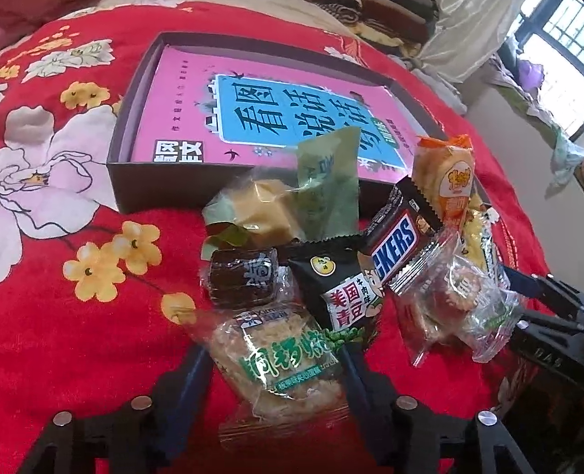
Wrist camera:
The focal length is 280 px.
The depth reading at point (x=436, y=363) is 147 mm.
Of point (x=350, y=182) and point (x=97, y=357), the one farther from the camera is point (x=350, y=182).
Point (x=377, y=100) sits 317 mm from the camera.
